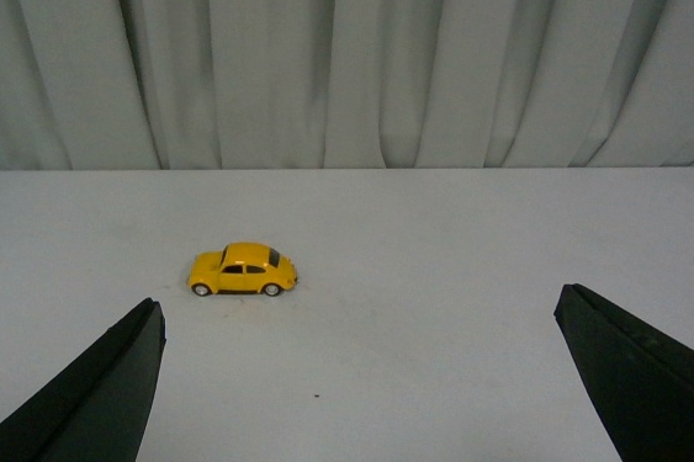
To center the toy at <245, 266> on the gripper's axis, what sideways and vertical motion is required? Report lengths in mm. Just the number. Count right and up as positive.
-58, -213
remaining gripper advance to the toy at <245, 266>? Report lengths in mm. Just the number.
277
